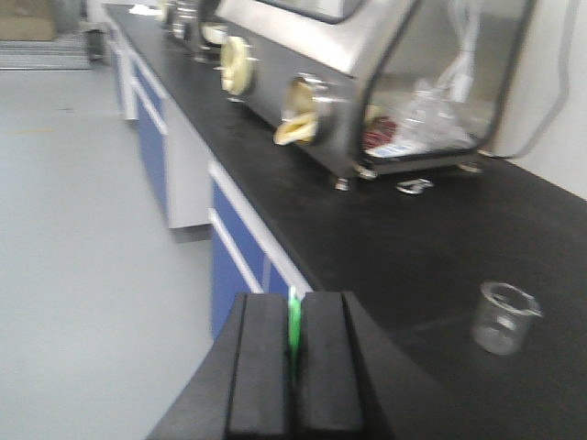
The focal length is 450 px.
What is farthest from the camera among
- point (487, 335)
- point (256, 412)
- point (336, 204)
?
point (336, 204)

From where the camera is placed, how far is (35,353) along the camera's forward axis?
142.5cm

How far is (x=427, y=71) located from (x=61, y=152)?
98.12 inches

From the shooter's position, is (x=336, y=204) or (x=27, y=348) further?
(x=27, y=348)

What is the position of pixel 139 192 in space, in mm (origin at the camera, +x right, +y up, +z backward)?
(-806, 65, -2408)

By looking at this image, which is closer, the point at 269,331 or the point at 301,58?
the point at 269,331

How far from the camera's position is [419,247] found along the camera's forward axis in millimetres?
771

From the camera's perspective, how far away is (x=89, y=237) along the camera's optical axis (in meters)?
2.011

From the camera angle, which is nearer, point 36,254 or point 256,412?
point 256,412

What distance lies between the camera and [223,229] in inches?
45.91

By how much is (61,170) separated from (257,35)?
1896mm

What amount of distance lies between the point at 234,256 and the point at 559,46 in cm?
89.7

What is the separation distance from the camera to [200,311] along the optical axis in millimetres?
1660

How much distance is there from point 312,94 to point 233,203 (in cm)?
31.3

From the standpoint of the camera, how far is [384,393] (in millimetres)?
76

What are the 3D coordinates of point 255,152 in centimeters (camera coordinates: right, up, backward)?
(-8.7, 12.5, -107.5)

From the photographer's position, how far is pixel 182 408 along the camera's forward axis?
75mm

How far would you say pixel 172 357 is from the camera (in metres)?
1.459

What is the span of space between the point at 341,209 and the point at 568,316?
39.7 cm

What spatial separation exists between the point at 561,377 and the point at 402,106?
608 millimetres

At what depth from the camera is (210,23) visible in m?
1.855

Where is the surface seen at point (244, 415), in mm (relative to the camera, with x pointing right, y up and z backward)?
(-8, -34, -74)

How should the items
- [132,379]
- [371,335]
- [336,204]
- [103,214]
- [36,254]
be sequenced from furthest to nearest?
[103,214] > [36,254] > [132,379] > [336,204] > [371,335]
